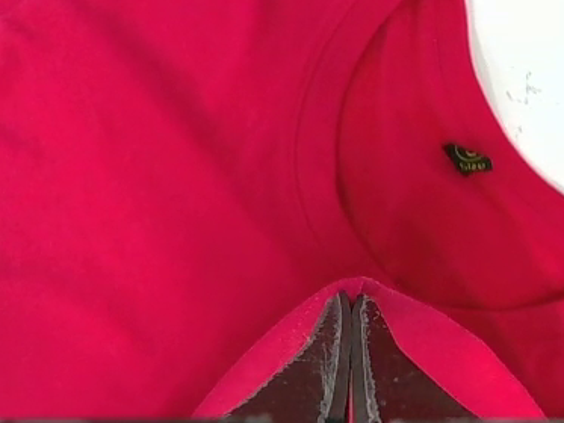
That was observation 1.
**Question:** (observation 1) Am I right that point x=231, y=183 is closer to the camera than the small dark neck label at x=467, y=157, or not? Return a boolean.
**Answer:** False

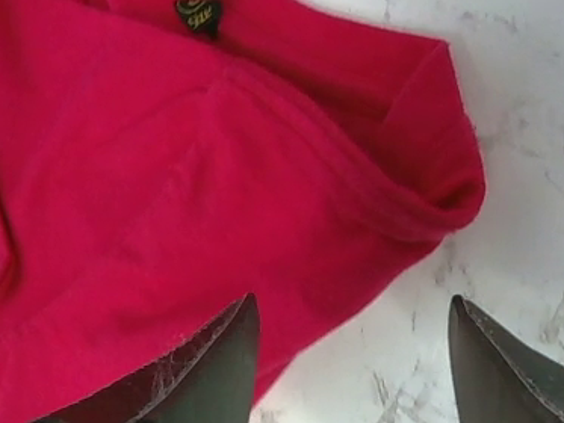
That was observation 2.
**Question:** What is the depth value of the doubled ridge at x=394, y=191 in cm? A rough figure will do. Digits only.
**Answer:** 15

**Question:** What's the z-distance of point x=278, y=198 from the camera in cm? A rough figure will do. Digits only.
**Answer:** 18

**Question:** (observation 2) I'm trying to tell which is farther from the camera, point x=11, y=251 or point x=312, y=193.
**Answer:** point x=11, y=251

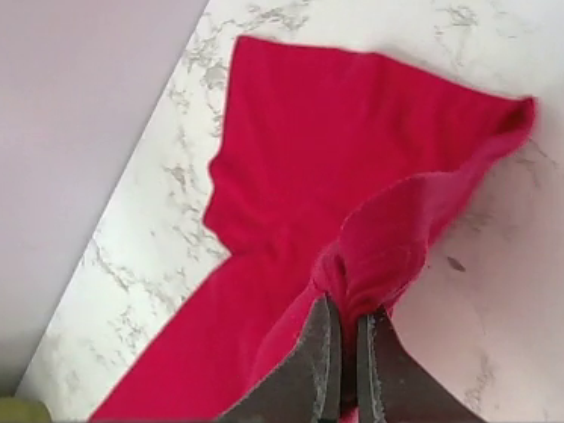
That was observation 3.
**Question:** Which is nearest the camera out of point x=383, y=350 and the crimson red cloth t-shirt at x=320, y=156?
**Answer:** point x=383, y=350

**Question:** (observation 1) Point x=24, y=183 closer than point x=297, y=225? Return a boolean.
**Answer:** False

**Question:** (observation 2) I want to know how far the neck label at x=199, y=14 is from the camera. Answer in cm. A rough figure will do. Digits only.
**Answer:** 19

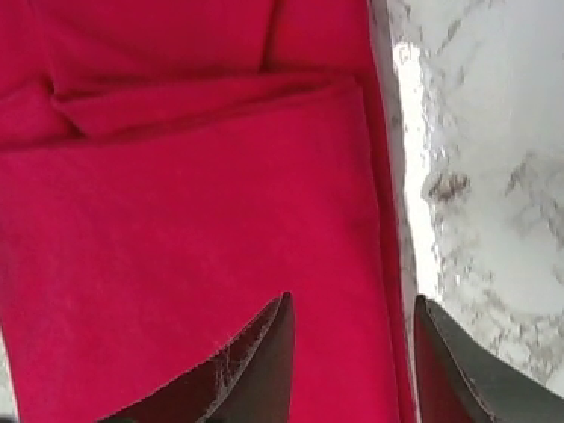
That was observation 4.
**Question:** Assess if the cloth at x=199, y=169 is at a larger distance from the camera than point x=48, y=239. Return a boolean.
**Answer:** False

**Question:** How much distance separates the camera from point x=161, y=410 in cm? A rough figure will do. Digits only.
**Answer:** 8

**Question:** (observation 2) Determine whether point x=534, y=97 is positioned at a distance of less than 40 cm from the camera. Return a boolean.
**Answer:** True

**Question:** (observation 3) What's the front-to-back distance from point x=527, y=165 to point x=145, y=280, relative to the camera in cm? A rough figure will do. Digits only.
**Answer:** 30

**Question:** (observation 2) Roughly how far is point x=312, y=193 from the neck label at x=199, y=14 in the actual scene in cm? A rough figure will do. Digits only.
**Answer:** 7

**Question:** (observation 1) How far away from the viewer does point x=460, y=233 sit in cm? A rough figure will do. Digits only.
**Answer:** 25

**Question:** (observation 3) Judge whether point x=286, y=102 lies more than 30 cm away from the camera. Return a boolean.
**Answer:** True

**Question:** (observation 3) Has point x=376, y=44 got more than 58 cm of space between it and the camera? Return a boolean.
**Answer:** False

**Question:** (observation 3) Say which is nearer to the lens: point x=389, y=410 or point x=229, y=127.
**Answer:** point x=389, y=410

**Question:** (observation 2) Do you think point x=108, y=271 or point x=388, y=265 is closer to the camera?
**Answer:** point x=388, y=265

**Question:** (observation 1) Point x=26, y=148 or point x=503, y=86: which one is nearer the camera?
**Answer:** point x=503, y=86

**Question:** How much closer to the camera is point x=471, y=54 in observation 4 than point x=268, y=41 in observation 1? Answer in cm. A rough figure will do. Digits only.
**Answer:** 11

